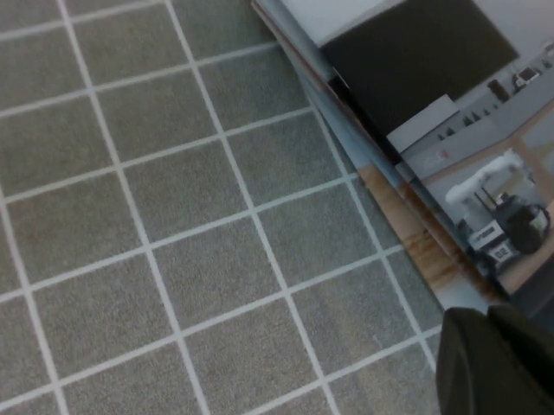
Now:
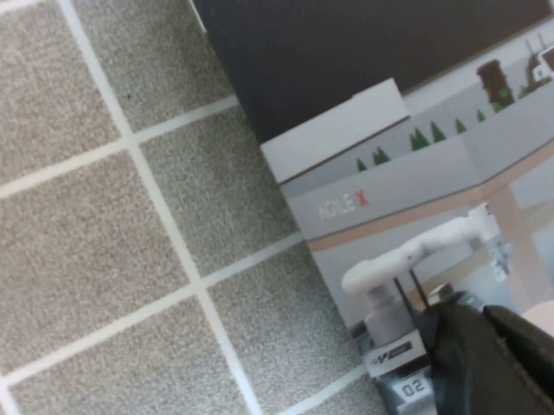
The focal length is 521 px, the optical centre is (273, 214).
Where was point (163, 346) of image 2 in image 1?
[232, 239]
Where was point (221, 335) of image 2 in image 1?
[263, 238]
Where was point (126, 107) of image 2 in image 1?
[221, 117]
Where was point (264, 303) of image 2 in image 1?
[288, 224]
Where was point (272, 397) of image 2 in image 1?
[290, 276]
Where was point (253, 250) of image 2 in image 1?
[284, 195]
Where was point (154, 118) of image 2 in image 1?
[235, 124]
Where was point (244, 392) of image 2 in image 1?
[275, 271]
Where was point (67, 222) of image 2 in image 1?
[188, 171]
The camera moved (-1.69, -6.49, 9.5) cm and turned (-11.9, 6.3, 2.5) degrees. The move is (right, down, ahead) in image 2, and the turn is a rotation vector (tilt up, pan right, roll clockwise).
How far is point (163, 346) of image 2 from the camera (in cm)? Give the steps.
Same point in image 1: (232, 239)
Lens distortion: small
Without the rotation = (232, 239) rotated by (11.9, -6.3, -2.5) degrees = (171, 133)
Parallax in y = 133 − 346 = -213 px
Pixels from centre = 133 − 214 = -81 px
Depth = (focal length × move down − pixels from centre × move ahead) / parallax = (521 × (-6.49) − (-81) × 9.5) / (-213) = (-3381.29 − (-769.5)) / (-213) = -2611.79 / (-213) = 12.3 cm
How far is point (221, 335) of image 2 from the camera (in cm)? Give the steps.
Same point in image 1: (263, 238)
Lens distortion: small
Without the rotation = (263, 238) rotated by (11.9, -6.3, -2.5) degrees = (203, 130)
Parallax in y = 130 − 335 = -205 px
Pixels from centre = 130 − 214 = -84 px
Depth = (focal length × move down − pixels from centre × move ahead) / parallax = (521 × (-6.49) − (-84) × 9.5) / (-205) = (-3381.29 − (-798)) / (-205) = -2583.29 / (-205) = 12.6 cm
